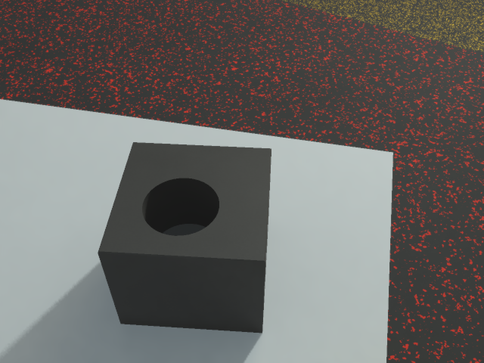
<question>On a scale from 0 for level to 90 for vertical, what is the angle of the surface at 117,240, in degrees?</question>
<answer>0</answer>
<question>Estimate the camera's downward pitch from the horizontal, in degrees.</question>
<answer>46</answer>
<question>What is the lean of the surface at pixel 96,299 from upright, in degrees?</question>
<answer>90</answer>
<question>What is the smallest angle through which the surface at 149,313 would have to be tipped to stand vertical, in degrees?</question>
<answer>0</answer>
